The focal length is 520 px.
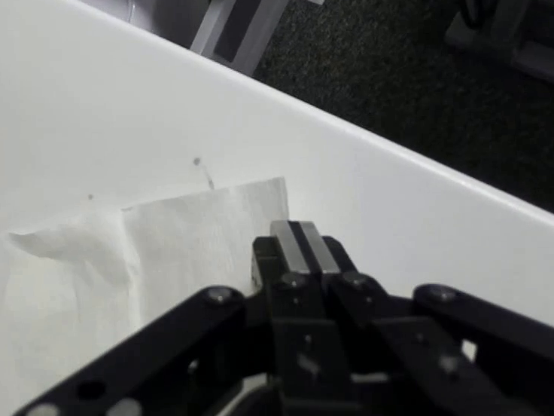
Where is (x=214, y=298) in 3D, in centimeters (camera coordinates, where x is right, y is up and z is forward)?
(-1.5, -2.1, 11.9)

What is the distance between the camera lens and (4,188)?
237 mm

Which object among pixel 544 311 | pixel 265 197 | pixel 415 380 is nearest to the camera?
pixel 415 380

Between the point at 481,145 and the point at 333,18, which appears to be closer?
the point at 481,145

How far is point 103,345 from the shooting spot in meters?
0.220

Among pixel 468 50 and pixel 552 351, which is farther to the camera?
pixel 468 50

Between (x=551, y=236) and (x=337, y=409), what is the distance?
123 millimetres

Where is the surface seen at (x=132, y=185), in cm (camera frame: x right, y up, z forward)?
(-6.3, 1.0, 21.7)

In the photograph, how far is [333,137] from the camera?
0.634 feet

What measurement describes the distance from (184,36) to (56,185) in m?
0.213

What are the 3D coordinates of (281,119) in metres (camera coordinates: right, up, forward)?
(0.001, 0.034, 0.199)

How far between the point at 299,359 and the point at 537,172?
101.5cm

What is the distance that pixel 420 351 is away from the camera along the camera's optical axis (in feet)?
0.327

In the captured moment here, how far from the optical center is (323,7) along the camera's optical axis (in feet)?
3.618

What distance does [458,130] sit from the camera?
1033 mm

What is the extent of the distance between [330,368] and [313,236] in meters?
0.074

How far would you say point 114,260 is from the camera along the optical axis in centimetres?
21.5

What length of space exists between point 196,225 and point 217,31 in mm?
193

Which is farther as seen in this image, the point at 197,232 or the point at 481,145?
the point at 481,145

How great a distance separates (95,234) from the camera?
216mm

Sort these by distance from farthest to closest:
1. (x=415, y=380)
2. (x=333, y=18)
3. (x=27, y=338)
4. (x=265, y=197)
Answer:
(x=333, y=18) > (x=27, y=338) > (x=265, y=197) > (x=415, y=380)

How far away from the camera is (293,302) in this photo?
118 mm

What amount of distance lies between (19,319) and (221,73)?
15.1 cm
